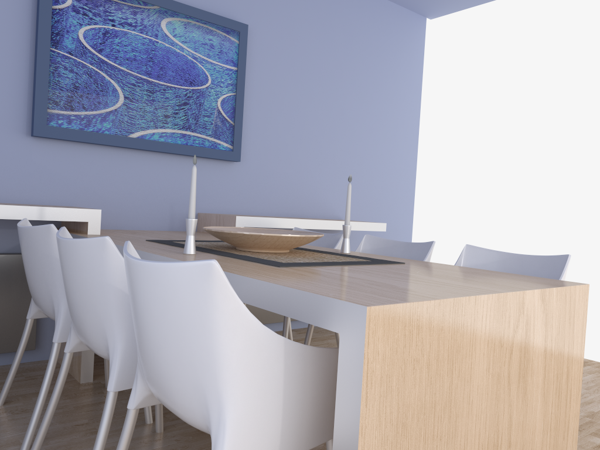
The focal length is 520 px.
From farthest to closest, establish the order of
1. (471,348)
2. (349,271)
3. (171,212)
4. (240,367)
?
1. (171,212)
2. (349,271)
3. (471,348)
4. (240,367)

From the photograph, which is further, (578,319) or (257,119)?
(257,119)

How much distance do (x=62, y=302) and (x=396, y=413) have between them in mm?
1350

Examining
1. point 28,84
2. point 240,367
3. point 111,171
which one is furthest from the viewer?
point 111,171

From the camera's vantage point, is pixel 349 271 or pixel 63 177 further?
pixel 63 177

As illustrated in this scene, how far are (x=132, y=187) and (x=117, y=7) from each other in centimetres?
100

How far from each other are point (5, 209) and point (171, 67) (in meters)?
1.32

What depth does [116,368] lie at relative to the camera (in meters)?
1.44

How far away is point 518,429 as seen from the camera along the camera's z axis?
54.6 inches

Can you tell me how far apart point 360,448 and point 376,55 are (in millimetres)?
3814

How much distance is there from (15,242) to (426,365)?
7.77 ft

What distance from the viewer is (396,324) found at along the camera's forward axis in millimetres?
1042

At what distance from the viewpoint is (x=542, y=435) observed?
1476 mm

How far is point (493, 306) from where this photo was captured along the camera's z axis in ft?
4.17

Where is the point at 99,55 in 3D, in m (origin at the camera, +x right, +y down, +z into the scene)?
(-1.10, -0.93, 2.84)

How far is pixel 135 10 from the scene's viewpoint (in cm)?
295

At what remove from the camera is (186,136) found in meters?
3.19

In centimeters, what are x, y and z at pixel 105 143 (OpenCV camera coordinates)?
(-108, -45, 289)

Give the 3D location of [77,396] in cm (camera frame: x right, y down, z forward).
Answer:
(-100, 77, 233)

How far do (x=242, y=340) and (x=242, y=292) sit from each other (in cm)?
32

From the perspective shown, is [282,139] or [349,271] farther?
[282,139]

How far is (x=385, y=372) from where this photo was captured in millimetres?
1032

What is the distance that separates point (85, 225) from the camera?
2.50 meters
